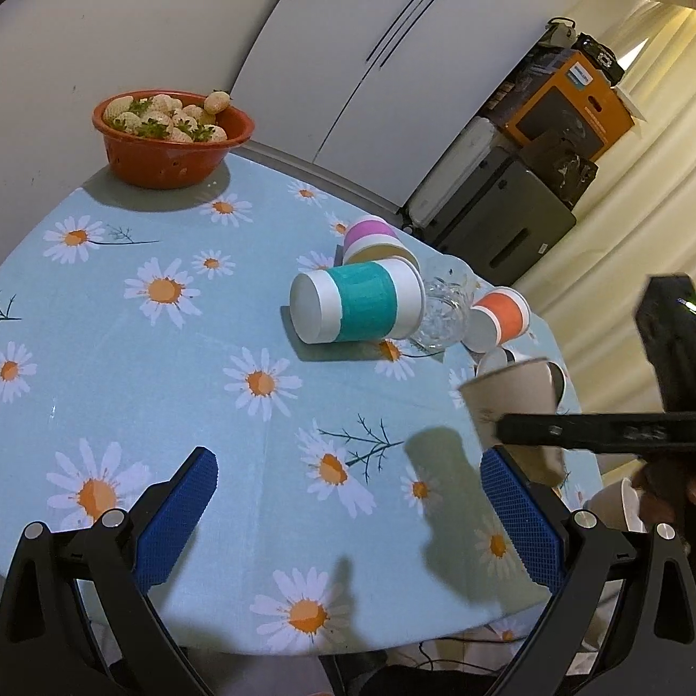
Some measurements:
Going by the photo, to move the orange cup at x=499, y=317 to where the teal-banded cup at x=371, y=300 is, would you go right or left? left
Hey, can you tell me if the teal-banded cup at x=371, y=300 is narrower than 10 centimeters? yes
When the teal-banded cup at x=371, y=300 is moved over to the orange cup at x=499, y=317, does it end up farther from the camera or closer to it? farther
